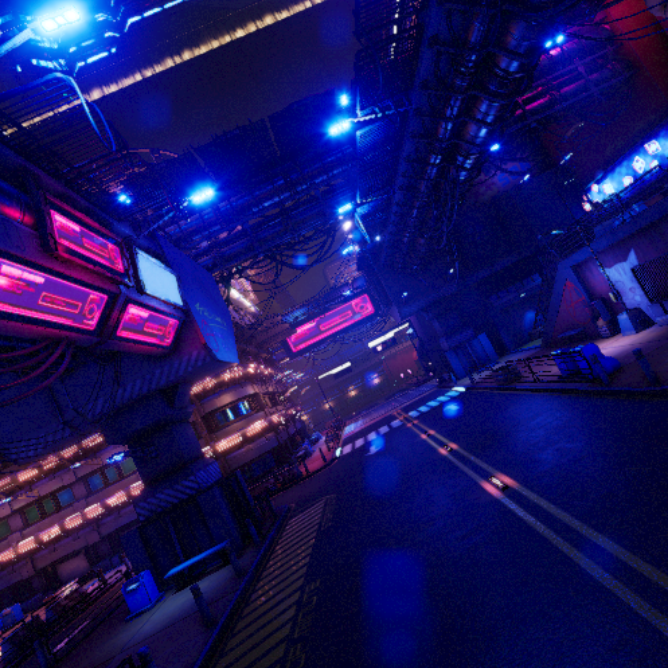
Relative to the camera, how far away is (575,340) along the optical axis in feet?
84.0

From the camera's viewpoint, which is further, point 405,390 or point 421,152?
point 405,390

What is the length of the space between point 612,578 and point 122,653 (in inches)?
532

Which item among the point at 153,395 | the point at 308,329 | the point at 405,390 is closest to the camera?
the point at 153,395

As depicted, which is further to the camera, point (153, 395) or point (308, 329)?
point (308, 329)

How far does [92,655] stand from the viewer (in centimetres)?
1451

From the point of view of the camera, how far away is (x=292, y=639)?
895 cm

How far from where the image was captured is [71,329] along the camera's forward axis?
12.0 meters

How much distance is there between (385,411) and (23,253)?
39.6m

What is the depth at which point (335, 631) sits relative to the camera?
8.36 metres

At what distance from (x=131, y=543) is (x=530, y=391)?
18065 millimetres

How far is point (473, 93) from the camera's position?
14730 mm

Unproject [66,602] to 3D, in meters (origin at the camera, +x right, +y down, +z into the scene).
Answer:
(-13.79, 13.97, 23.92)

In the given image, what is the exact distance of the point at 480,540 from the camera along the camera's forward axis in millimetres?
8671

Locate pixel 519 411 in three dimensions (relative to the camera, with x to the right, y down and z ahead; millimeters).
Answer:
(7559, 3136, 16936)

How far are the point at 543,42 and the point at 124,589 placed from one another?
23.3 meters

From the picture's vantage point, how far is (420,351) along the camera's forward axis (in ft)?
199

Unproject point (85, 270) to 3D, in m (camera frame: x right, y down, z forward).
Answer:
(-6.51, -1.69, 11.89)

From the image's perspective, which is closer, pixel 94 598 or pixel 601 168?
pixel 94 598

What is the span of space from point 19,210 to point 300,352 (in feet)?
159

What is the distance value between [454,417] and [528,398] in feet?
17.2

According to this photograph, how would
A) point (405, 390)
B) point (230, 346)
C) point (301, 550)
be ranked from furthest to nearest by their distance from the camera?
point (405, 390)
point (230, 346)
point (301, 550)

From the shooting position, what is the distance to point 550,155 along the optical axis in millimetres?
40319
